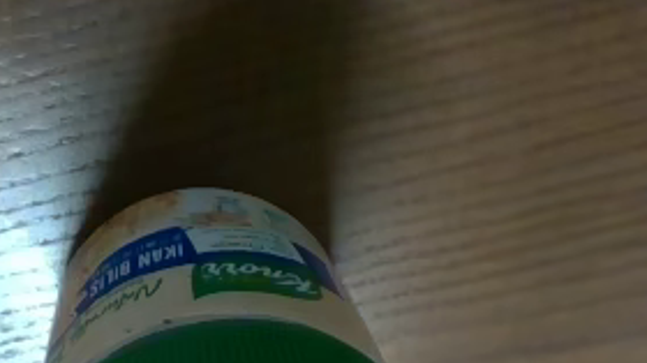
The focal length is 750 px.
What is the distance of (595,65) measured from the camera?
0.181m

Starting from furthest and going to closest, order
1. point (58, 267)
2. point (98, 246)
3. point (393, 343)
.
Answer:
point (393, 343) > point (58, 267) > point (98, 246)

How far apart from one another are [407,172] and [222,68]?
1.94 inches

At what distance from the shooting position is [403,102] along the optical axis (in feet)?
0.568

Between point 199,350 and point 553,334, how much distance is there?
0.128 meters

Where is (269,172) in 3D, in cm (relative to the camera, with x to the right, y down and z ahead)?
(-1.3, -0.2, 17.1)

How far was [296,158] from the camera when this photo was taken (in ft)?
0.564

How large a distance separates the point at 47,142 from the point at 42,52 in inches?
0.76

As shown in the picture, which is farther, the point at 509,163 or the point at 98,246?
the point at 509,163

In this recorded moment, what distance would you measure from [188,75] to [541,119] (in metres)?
0.080

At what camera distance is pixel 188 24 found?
0.513 ft

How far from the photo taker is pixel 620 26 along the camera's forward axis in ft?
0.587

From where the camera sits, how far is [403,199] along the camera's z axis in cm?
18.2

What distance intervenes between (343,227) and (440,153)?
27 millimetres

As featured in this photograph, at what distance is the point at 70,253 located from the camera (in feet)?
0.547

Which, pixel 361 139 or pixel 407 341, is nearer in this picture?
pixel 361 139

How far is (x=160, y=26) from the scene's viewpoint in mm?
155

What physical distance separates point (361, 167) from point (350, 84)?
0.064 feet

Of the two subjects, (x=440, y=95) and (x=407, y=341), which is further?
(x=407, y=341)

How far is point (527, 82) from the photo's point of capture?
0.585ft

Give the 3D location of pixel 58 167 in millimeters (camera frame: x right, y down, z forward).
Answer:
(-58, -3, 160)

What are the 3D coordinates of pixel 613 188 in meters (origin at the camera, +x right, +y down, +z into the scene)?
(0.067, 0.002, 0.193)

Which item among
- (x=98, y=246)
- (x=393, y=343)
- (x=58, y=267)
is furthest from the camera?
(x=393, y=343)
